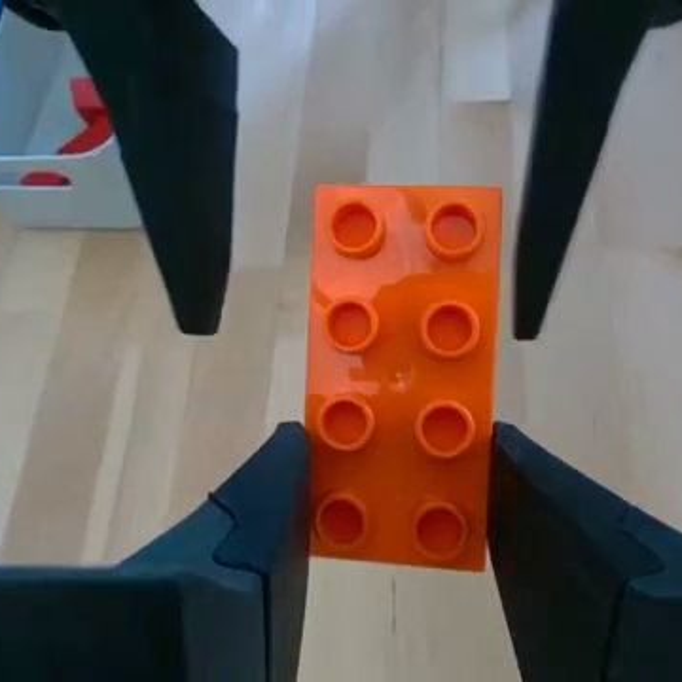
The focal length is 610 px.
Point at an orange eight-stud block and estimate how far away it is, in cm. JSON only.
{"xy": [404, 258], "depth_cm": 10.9}
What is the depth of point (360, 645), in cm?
29.2
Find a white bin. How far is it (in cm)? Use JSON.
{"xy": [17, 122], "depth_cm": 43.0}
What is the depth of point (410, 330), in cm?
10.7
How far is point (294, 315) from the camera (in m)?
0.37
